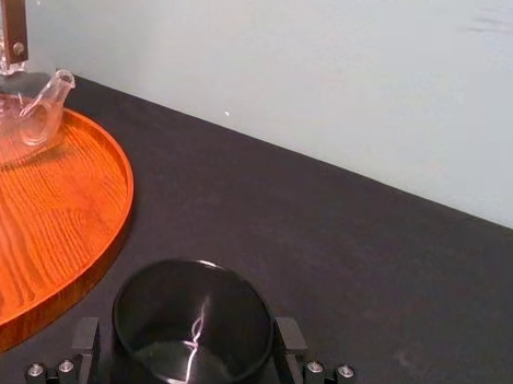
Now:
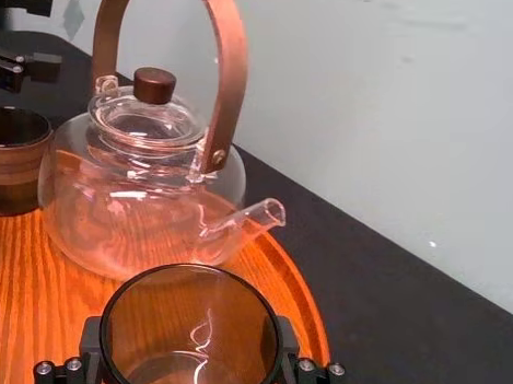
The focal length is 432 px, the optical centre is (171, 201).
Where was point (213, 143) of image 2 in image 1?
[10, 37]
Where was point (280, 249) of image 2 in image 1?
[102, 130]
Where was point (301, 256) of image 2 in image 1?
[125, 137]
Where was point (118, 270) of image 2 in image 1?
out of view
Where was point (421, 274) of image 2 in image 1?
[219, 134]
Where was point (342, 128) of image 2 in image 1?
[146, 38]
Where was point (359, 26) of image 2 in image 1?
out of view
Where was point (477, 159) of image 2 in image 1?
[236, 38]
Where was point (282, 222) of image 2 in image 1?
[73, 84]
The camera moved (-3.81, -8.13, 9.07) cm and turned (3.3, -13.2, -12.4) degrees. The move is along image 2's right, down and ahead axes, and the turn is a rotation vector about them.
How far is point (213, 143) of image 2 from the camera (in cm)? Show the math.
Same point in image 1: (10, 37)
Lens distortion: small
Corrected for the turn = (10, 37) rotated by (-3.3, 13.2, 12.4) degrees = (151, 53)
Shift in y = 53 − 143 = -90 px
Pixels from centre = 53 − 201 = -148 px
Depth = (focal length × move down − pixels from centre × move ahead) ÷ shift = (432 × (-8.13) − (-148) × 9.07) ÷ (-90) = (-3512.16 − (-1342.36)) ÷ (-90) = -2169.8 ÷ (-90) = 24.1 cm
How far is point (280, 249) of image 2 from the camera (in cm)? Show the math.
Same point in image 1: (102, 130)
Lens distortion: small
Corrected for the turn = (102, 130) rotated by (-3.3, 13.2, 12.4) degrees = (215, 153)
Shift in y = 153 − 249 = -96 px
Pixels from centre = 153 − 201 = -48 px
Depth = (focal length × move down − pixels from centre × move ahead) ÷ shift = (432 × (-8.13) − (-48) × 9.07) ÷ (-96) = (-3512.16 − (-435.36)) ÷ (-96) = -3076.8 ÷ (-96) = 32.1 cm
